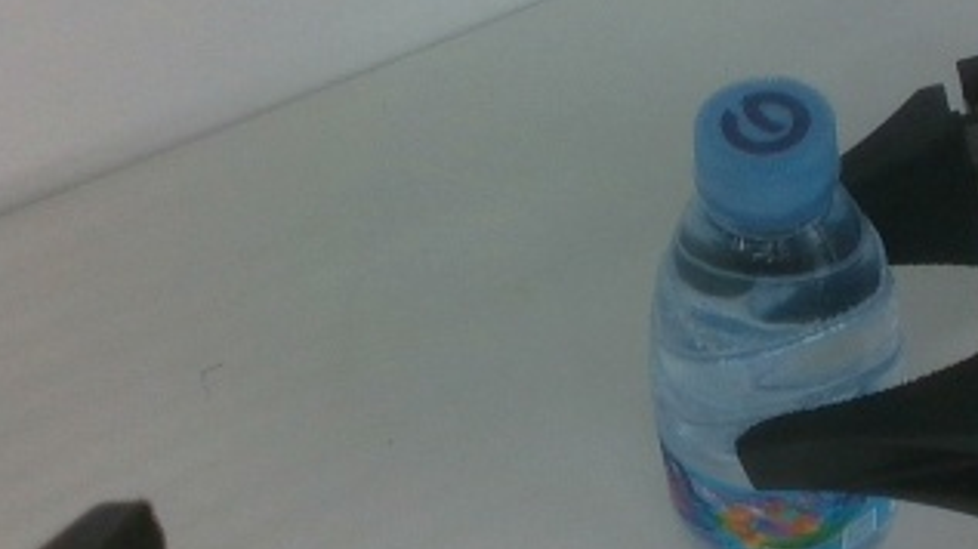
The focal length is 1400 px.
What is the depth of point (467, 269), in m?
0.523
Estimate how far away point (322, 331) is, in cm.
51.1
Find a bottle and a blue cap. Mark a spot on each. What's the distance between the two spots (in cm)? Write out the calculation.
Bottle: pixel (775, 340), depth ≈ 32.2 cm
Blue cap: pixel (763, 137), depth ≈ 30.2 cm
Difference across the image ≈ 4.6 cm
Depth difference = 32.2 - 30.2 = 2.0 cm
Total distance = √(difference across the image² + depth difference²) = √(4.6² + 2.0²) = 5.0 cm
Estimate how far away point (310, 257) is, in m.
0.538
